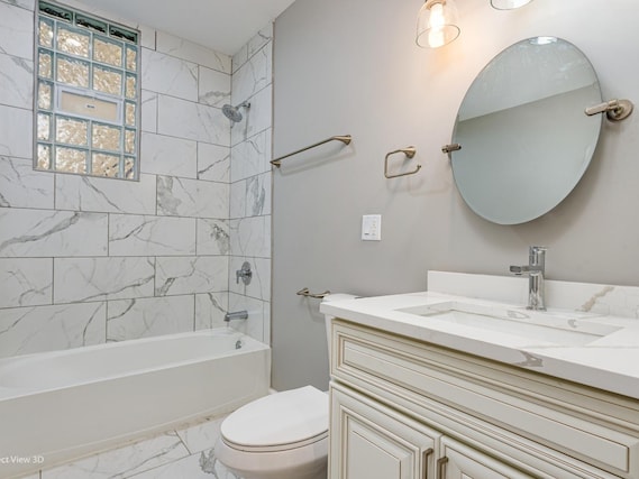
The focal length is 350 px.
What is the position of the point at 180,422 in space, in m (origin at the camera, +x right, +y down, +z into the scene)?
(-0.82, 1.08, 2.07)

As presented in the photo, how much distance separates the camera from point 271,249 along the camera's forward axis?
2368 mm

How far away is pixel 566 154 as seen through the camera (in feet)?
3.38

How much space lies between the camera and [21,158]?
2111 millimetres

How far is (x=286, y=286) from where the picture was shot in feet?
7.28

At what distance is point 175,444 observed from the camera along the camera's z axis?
1.89m

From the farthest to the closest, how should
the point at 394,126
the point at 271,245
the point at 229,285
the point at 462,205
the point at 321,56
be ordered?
the point at 229,285 → the point at 271,245 → the point at 321,56 → the point at 394,126 → the point at 462,205

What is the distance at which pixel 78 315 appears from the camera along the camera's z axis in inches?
90.4

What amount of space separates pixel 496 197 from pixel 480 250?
193mm

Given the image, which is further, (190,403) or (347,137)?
(190,403)

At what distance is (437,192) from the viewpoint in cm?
138

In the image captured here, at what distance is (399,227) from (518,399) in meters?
0.97

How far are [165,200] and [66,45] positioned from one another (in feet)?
3.72

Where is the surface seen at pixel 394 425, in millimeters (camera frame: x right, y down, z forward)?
(180, 444, 830)

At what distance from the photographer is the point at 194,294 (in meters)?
2.76

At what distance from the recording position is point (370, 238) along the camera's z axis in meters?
1.66

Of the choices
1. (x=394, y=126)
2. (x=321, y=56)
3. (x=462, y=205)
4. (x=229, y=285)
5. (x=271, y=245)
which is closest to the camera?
(x=462, y=205)

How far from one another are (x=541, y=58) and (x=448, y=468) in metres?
1.19

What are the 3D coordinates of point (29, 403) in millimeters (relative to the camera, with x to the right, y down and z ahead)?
(-1372, 777, 1664)

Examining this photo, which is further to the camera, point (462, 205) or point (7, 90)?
point (7, 90)

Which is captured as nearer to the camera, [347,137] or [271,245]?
[347,137]

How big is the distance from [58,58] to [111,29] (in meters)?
0.42

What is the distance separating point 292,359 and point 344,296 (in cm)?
76
